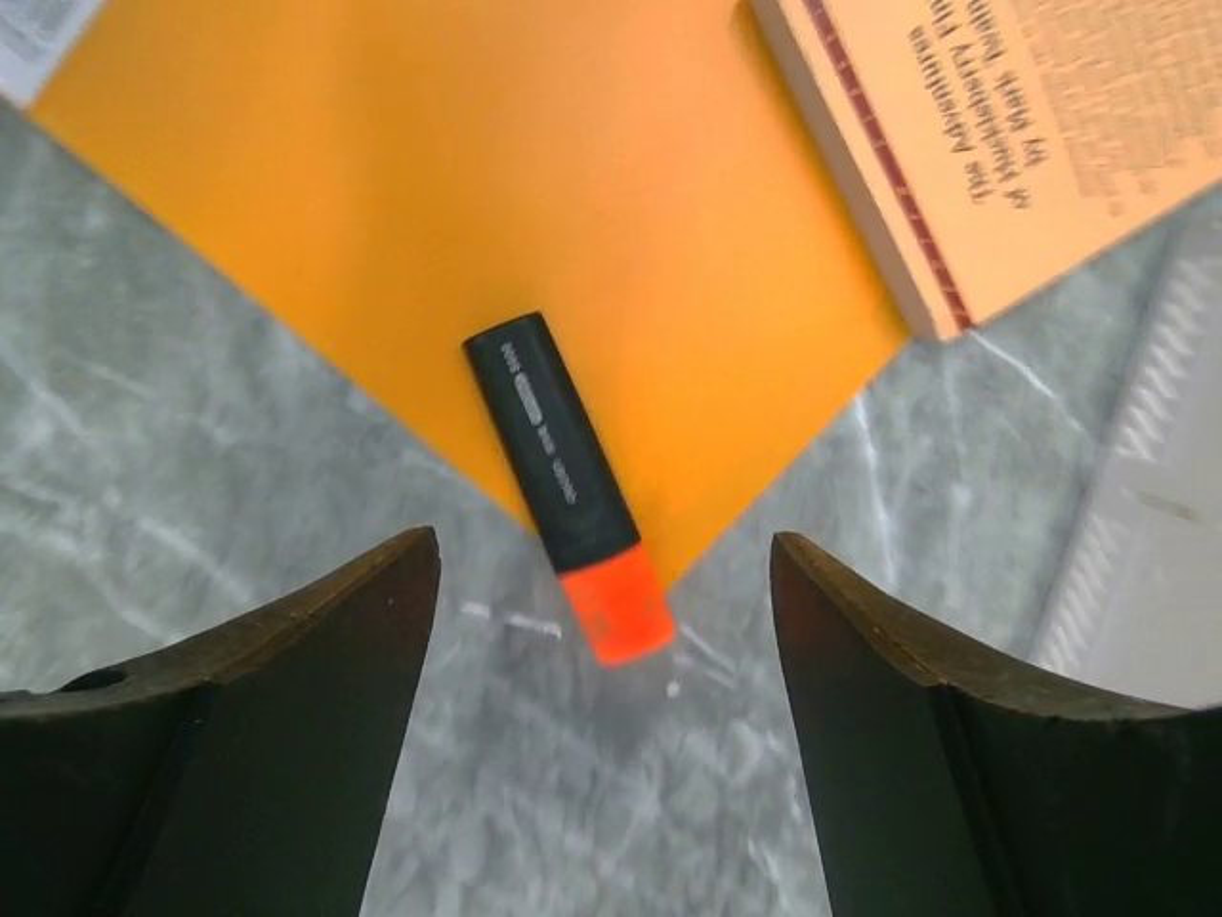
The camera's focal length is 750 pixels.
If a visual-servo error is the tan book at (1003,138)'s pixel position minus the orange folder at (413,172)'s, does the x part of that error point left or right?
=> right
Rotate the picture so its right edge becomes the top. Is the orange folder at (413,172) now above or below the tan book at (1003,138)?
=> below
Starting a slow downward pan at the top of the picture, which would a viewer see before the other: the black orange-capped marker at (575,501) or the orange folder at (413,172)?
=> the orange folder
